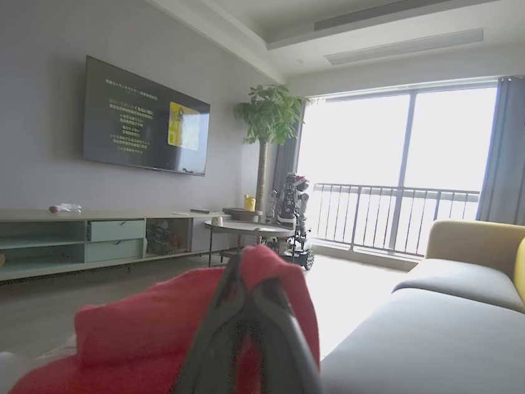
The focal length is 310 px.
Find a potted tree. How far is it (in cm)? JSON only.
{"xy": [269, 119], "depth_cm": 350.8}
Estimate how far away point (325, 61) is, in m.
3.718
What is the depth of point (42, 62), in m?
2.010
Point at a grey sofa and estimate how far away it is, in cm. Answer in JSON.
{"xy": [444, 347], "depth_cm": 82.7}
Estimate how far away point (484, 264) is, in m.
2.297
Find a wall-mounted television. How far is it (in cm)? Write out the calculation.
Pixel: (145, 117)
Edges: (138, 167), (150, 81)
Apparent size = √((150 - 138)² + (167 - 81)²) = 87 px
Actual size ≈ 73.8 cm
Depth = focal length · actual size / apparent size = 310 · 73.8 / 87 = 263.0 cm
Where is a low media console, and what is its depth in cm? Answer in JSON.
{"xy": [83, 235], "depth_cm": 203.0}
